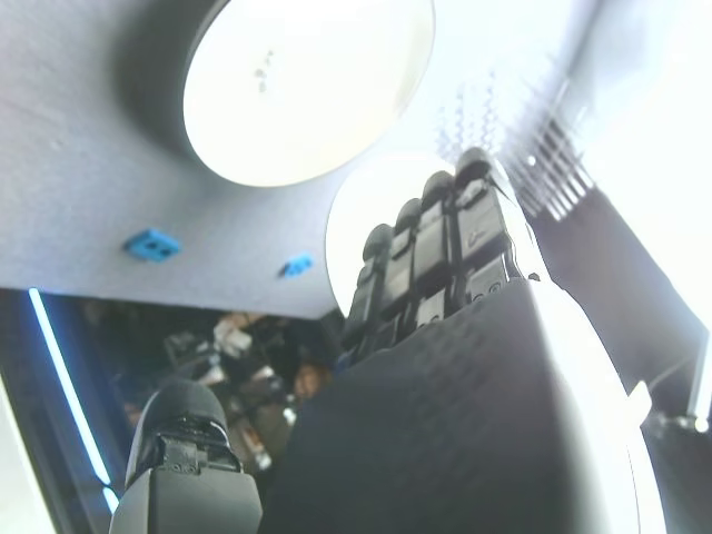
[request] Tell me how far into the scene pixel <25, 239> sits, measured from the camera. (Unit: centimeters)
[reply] 25.2 centimetres.
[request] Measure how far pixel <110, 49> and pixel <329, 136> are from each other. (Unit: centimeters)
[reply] 18.2 centimetres.
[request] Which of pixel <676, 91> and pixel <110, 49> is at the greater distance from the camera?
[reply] Pixel <676, 91>.
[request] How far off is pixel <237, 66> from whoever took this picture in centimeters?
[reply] 22.9 centimetres.
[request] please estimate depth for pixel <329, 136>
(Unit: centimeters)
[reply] 33.8 centimetres.
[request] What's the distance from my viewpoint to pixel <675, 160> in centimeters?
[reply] 44.9 centimetres.
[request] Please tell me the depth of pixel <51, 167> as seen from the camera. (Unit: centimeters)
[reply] 21.8 centimetres.
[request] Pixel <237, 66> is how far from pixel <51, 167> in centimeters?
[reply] 12.9 centimetres.
